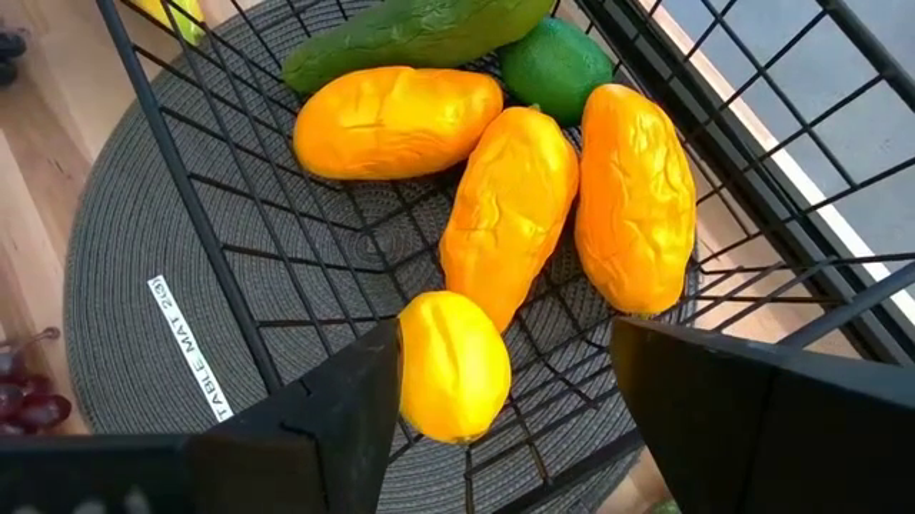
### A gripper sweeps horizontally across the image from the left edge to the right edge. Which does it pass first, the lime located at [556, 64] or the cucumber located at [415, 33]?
the cucumber

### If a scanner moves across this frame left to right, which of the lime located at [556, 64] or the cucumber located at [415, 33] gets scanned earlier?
the cucumber

